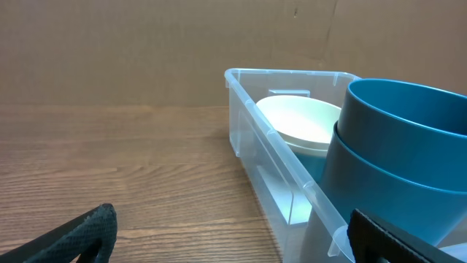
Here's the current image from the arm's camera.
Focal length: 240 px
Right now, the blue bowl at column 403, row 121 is 0.099 m from the gripper tips.
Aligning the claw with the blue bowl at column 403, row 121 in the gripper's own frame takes 0.088 m to the right and 0.024 m up.
